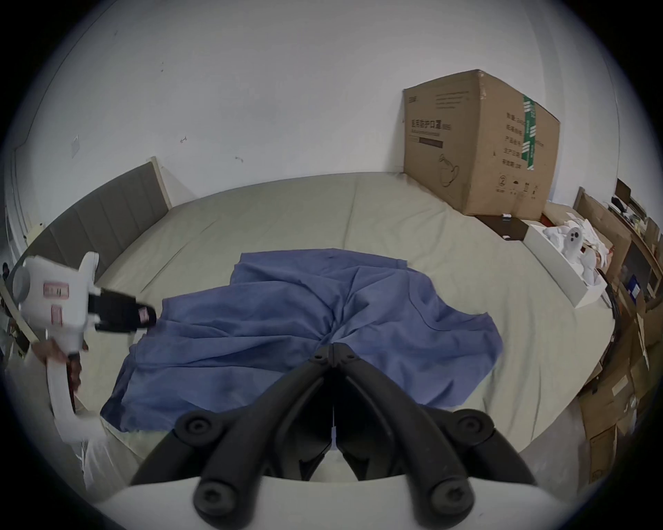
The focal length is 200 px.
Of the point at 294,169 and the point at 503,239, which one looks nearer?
the point at 503,239

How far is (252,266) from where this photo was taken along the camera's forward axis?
361 mm

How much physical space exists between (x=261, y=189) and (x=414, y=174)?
77.6 centimetres

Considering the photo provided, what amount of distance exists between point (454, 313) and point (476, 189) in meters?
0.490

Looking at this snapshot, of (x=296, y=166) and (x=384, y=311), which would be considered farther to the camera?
(x=296, y=166)

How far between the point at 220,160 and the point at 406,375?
1.237 m

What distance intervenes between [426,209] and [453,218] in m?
0.092

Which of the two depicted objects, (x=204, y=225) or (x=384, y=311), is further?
(x=204, y=225)

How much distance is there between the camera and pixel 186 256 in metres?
0.453

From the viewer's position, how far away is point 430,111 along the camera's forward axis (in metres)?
0.588

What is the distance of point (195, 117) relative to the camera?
70.3 centimetres

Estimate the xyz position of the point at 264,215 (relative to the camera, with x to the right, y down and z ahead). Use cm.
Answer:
(-21.8, -16.2, 60.4)

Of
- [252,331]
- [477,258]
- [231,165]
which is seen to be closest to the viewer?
[252,331]

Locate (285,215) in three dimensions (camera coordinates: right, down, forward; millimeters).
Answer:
(-142, -155, 586)

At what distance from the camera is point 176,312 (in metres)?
0.286

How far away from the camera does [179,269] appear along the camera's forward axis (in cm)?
41.0

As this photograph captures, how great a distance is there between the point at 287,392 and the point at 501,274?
1.528 ft

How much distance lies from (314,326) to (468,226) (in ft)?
1.720

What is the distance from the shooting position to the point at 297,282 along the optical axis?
317mm

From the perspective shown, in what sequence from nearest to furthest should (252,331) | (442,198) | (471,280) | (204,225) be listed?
(252,331)
(471,280)
(204,225)
(442,198)

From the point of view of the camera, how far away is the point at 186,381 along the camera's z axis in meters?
0.177

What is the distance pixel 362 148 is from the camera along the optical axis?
933 millimetres

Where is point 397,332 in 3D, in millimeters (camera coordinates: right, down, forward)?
(84, 86, 233)
